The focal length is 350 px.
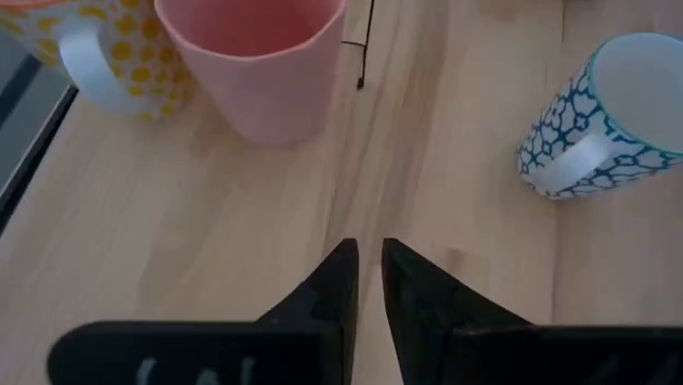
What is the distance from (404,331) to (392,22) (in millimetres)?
341

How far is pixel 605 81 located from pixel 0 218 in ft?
1.30

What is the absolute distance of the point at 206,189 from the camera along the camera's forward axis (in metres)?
0.23

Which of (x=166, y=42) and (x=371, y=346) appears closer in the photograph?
(x=166, y=42)

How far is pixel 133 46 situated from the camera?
18.2cm

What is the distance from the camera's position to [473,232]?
276 millimetres

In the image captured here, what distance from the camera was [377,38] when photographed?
1.129 feet

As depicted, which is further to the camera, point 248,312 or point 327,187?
point 327,187

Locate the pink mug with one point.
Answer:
(254, 52)

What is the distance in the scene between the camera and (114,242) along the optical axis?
21.7 cm

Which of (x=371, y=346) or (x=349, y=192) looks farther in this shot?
(x=349, y=192)

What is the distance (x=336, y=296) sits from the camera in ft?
0.23

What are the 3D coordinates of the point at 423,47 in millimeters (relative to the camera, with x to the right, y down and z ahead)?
(80, -141, 342)

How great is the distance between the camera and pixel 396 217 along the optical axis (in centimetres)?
27.8

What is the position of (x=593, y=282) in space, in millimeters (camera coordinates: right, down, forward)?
(193, 69, 265)

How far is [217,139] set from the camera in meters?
0.25

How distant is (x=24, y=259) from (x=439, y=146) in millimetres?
303

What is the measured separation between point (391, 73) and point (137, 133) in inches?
8.66
